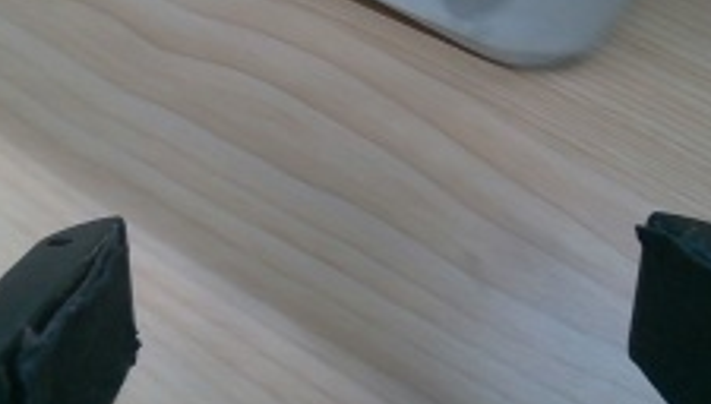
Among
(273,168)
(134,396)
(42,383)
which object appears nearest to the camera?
(42,383)

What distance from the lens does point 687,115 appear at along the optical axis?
0.169 metres

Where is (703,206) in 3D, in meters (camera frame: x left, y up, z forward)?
(-0.078, -0.001, 0.157)

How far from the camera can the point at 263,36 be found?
17.7 cm

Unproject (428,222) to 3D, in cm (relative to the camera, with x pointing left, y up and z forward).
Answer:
(-1.6, -0.5, 15.2)

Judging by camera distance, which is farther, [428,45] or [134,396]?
[428,45]

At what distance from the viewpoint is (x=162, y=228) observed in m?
0.150

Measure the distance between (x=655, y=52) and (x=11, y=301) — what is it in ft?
0.533

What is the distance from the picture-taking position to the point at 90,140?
16.0cm

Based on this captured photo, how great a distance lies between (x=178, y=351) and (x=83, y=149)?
0.056m

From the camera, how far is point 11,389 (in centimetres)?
6.3

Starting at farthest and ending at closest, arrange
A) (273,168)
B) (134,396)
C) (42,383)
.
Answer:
1. (273,168)
2. (134,396)
3. (42,383)

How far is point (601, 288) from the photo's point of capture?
0.481 feet

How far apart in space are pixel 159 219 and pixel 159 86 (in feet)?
0.122

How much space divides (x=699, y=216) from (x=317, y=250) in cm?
8.5

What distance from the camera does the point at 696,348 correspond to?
0.086 m

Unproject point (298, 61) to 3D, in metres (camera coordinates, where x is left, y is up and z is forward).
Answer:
(0.015, 0.035, 0.173)

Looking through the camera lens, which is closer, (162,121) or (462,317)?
(462,317)

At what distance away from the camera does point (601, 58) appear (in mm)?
176

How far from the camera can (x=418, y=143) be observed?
162 millimetres

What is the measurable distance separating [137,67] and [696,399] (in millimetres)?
141

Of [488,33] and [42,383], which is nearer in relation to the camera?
[42,383]

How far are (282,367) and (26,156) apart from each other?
0.260ft
